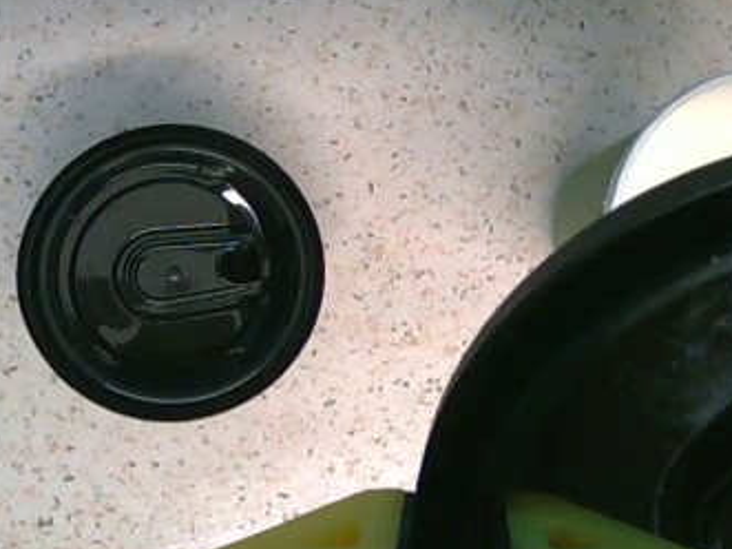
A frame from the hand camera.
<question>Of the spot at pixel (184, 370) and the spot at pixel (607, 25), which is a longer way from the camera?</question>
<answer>the spot at pixel (607, 25)</answer>
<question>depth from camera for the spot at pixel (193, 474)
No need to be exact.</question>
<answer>around 330mm</answer>
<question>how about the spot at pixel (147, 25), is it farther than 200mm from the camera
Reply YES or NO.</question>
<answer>YES</answer>
